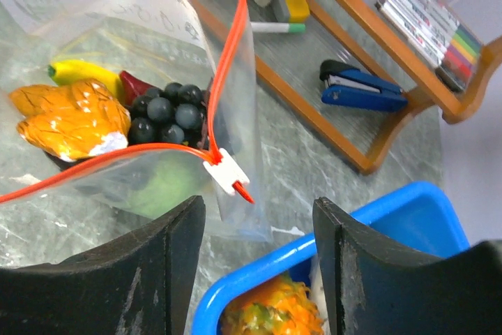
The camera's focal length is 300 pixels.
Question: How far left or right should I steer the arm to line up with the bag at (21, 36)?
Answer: Best guess: 0.270 meters left.

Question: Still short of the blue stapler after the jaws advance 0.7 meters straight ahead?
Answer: No.

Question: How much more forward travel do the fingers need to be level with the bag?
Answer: Still 0.240 meters.

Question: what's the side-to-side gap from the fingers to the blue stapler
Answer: Looks like 0.132 meters right.

